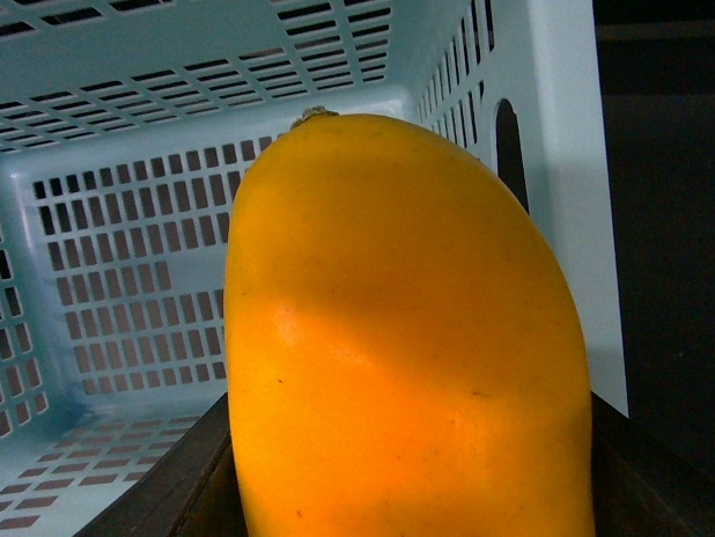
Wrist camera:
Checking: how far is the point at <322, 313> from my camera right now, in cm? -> 6.4
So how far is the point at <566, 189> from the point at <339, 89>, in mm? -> 208
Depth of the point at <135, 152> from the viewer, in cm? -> 32.4
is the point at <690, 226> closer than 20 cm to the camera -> no
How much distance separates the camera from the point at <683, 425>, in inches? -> 13.2
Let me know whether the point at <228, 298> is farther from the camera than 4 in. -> no
